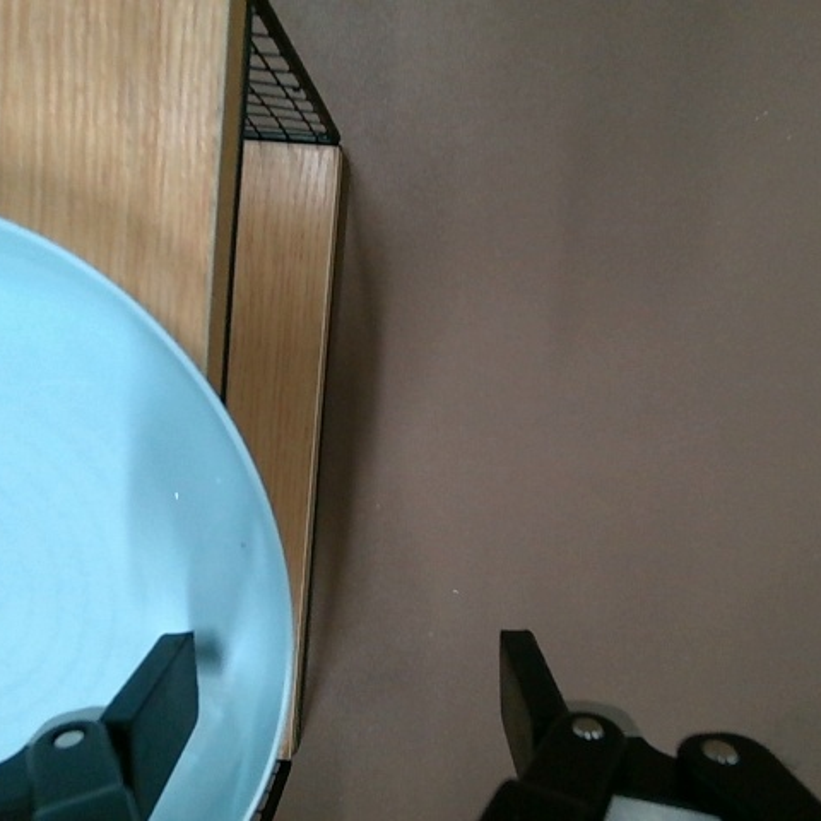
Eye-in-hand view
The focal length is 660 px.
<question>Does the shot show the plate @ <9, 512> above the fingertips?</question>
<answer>yes</answer>
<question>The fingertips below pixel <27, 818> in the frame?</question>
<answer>no</answer>
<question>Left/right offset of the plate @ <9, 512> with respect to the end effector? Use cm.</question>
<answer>7.7 centimeters left</answer>
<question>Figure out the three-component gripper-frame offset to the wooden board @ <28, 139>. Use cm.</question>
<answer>6.9 centimeters left; 12.1 centimeters up; 0.5 centimeters back</answer>
